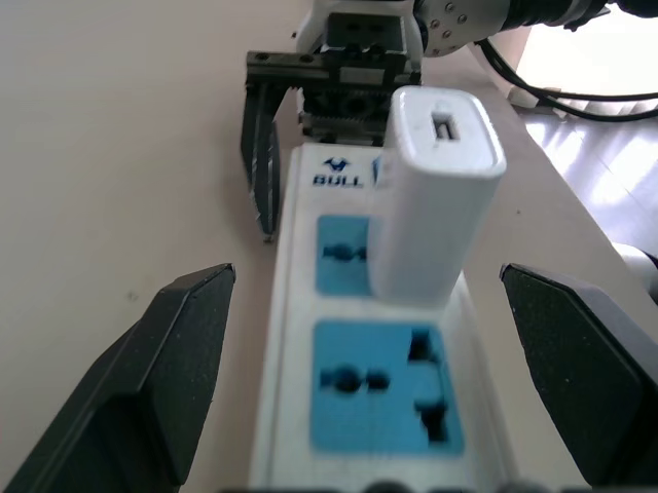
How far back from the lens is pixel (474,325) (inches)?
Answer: ~4.6 in
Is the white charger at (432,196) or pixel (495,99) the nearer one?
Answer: the white charger at (432,196)
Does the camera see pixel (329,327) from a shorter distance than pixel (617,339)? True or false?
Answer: false
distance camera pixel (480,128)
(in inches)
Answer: ~3.9 in
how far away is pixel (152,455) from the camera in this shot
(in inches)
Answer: ~2.6 in
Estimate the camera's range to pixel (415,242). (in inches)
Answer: ~4.0 in
